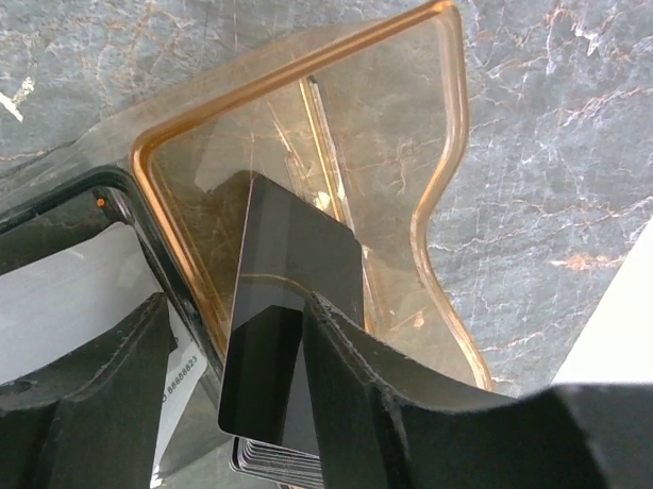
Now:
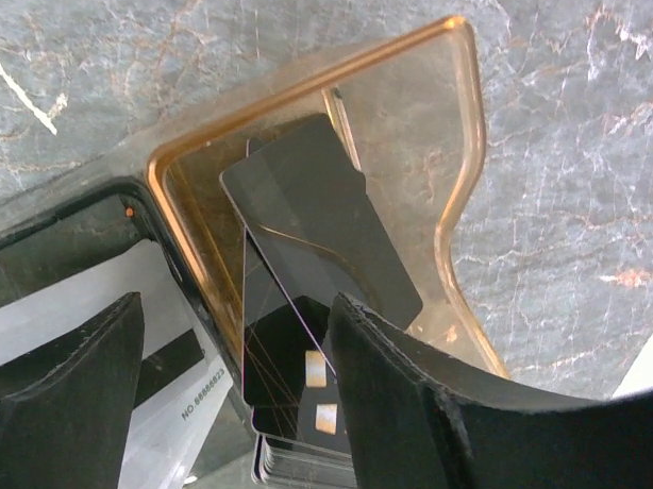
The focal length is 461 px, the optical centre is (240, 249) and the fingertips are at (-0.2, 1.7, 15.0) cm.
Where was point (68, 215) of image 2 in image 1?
[47, 209]
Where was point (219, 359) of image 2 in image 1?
[194, 349]
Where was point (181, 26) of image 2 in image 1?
[156, 7]
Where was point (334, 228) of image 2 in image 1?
[314, 219]
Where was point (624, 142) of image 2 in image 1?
[576, 135]
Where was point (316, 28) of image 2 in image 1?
[294, 14]
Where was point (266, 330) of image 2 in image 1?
[252, 327]
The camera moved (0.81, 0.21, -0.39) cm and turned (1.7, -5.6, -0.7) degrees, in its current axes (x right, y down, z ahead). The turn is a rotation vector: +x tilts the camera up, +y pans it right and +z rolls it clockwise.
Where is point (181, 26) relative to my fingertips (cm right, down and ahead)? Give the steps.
In image 1: (156, 7)
Lens distortion: small
Without the rotation = (156, 7) rotated by (-1.7, 5.6, 0.7) degrees = (206, 26)
Disparity in x = 206 − 181 = 25 px
Pixels from centre = 206 − 240 = -34 px
Depth = (focal length × move right − pixels from centre × move ahead) / disparity = (461 × 0.81 − (-34) × (-0.39)) / 25 = (373.41 − 13.26) / 25 = 360.15 / 25 = 14.4 cm
Right of the camera = (x − centre x) × depth / focal length = (181 − 240) × 14.4 / 461 = -1.8 cm
Down from the camera = (y − centre y) × depth / focal length = (26 − 249) × 14.4 / 461 = -7.0 cm
Offset = (right, down, depth) − fingertips = (-1.8, -7.0, 14.4) − (-0.2, 1.7, 15.0) = (-1.6, -8.7, -0.6) cm
Is that point where the fingertips would close? no
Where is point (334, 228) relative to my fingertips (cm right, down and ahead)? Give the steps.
In image 1: (314, 219)
Lens distortion: small
Without the rotation = (314, 219) rotated by (-1.7, 5.6, 0.7) degrees = (361, 233)
Disparity in x = 361 − 334 = 27 px
Pixels from centre = 361 − 240 = 121 px
Depth = (focal length × move right − pixels from centre × move ahead) / disparity = (461 × 0.81 − 121 × (-0.39)) / 27 = (373.41 − (-47.19)) / 27 = 420.6 / 27 = 15.6 cm
Right of the camera = (x − centre x) × depth / focal length = (334 − 240) × 15.6 / 461 = 3.2 cm
Down from the camera = (y − centre y) × depth / focal length = (228 − 249) × 15.6 / 461 = -0.7 cm
Offset = (right, down, depth) − fingertips = (3.2, -0.7, 15.6) − (-0.2, 1.7, 15.0) = (3.4, -2.4, 0.6) cm
Is that point where the fingertips would close? no
